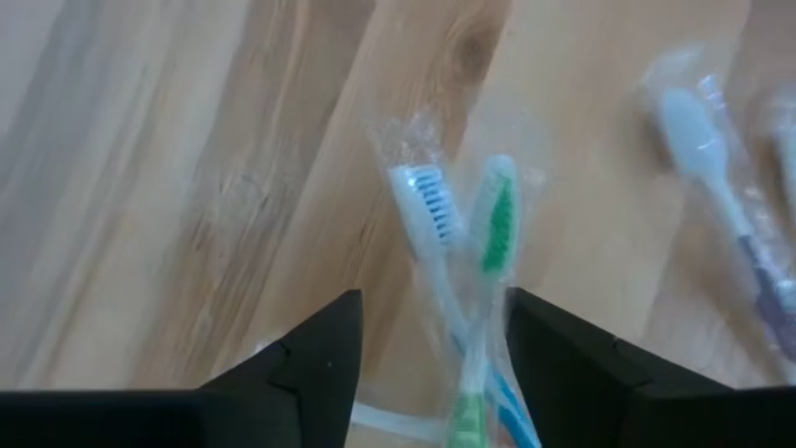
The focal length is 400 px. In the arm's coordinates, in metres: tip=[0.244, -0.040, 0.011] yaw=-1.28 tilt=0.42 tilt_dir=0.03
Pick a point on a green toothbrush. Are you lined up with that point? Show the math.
Green toothbrush: at (494, 250)
Where the gripper would land: (421, 289)
Gap right in the image ~ 0.024 m
Gap up in the image ~ 0.013 m
Image right, in the arm's axes = (cos(yaw), sin(yaw)) = (cos(-1.28), sin(-1.28)) = (0.287, -0.958)
Image up, in the arm's axes = (-sin(yaw), cos(yaw)) = (0.958, 0.287)
Move = gap right * image right + gap up * image up = 0.024 * (0.287, -0.958) + 0.013 * (0.958, 0.287) = (0.019, -0.019) m
Goal = tip + move = (0.244, -0.040) + (0.019, -0.019) = (0.263, -0.059) m
Length of the move = sqrt(0.019**2 + (-0.019)**2) = 0.027 m
Lined up (within 0.02 m)? 0.027 >= 0.02, so no
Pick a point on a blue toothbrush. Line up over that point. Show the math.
Blue toothbrush: at (429, 243)
Where the gripper would land: (421, 289)
Gap right in the image ~ 0.001 m
Gap up in the image ~ 0.015 m
Image right, in the arm's axes = (cos(yaw), sin(yaw)) = (cos(-1.28), sin(-1.28)) = (0.287, -0.958)
Image up, in the arm's axes = (-sin(yaw), cos(yaw)) = (0.958, 0.287)
Move = gap right * image right + gap up * image up = 0.001 * (0.287, -0.958) + 0.015 * (0.958, 0.287) = (0.015, 0.003) m
Goal = tip + move = (0.244, -0.040) + (0.015, 0.003) = (0.259, -0.037) m
Length of the move = sqrt(0.015**2 + 0.003**2) = 0.015 m
Lined up to begin with (within 0.02 m)? 0.015 < 0.02, so yes
